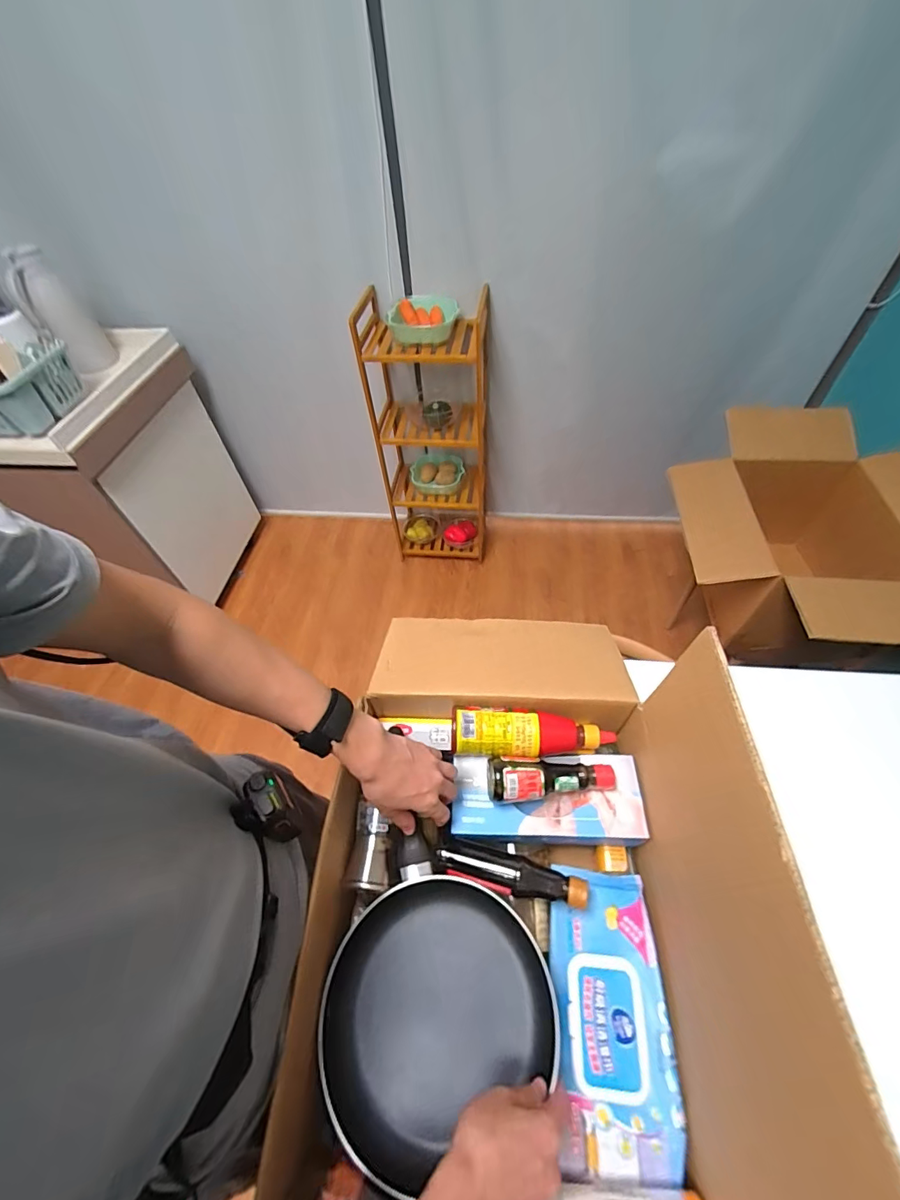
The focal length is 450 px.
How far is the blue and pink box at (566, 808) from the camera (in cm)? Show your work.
Endpoints: (453, 803), (643, 803)
Physical size: about 25.3 cm
Apparent size = 643 - 453 = 190 px
Depth = focal length * physical size / apparent size = 450 * 25.3 / 190 = 59.9 cm
